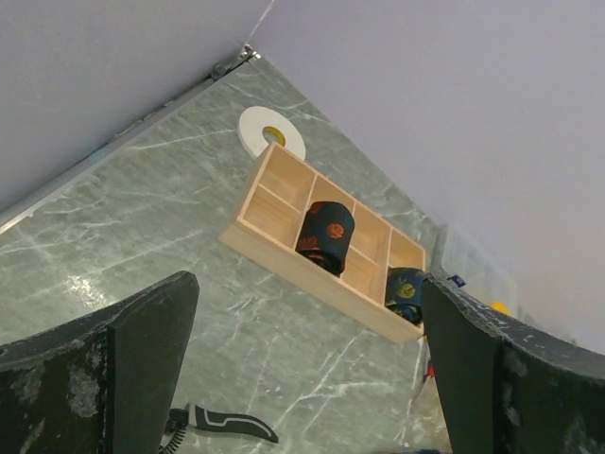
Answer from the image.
Query: Report the depth value at pixel (x=587, y=78). A rough figure will do.
Result: Approx. 23 inches
Query: Report the depth value at pixel (x=544, y=238). A rough figure will do.
Result: Approx. 30 inches
Query: Report the depth value at pixel (x=340, y=35). A rough figure will do.
Result: Approx. 27 inches
Query: Report the depth value at pixel (x=503, y=96). A rough figure will do.
Result: Approx. 26 inches
Query: Report the depth value at pixel (x=304, y=251). A rough figure will do.
Result: Approx. 20 inches
Query: Report the depth value at pixel (x=440, y=194). A rough figure will do.
Result: Approx. 31 inches
Query: Based on this photo, what's the distance between pixel (x=304, y=251) and pixel (x=552, y=384)? A rough figure will do.
Result: Approx. 17 inches
Query: How far does pixel (x=340, y=35) sit from pixel (x=544, y=238)? A rough figure will do.
Result: Approx. 21 inches
